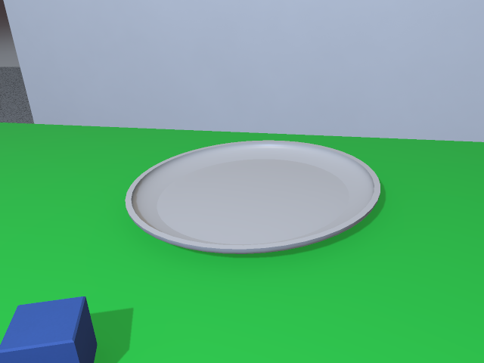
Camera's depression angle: 24°
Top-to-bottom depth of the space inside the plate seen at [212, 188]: 9 millimeters
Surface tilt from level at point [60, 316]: 0°
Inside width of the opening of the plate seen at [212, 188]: 151 millimeters
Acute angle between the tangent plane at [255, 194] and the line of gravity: 90°
